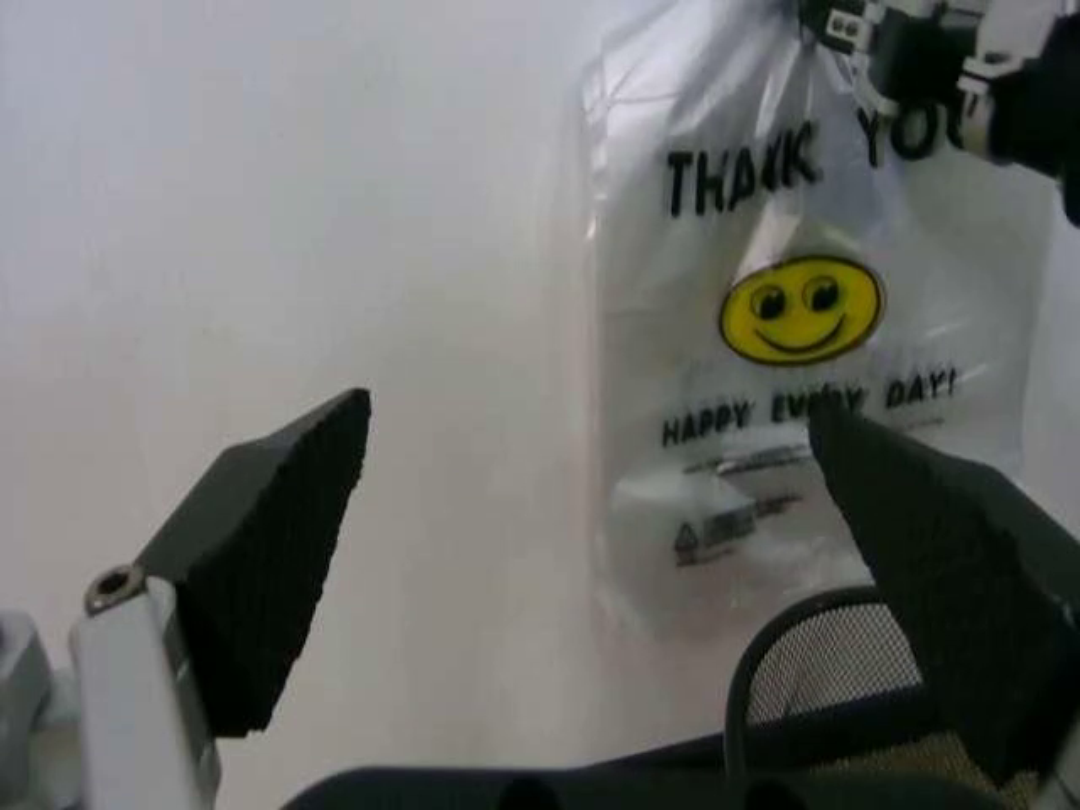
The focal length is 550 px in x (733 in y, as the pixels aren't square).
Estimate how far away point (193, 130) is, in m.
0.333
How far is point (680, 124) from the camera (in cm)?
34.7
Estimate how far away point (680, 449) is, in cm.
40.0
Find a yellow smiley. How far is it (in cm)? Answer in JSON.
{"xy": [802, 311], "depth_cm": 38.9}
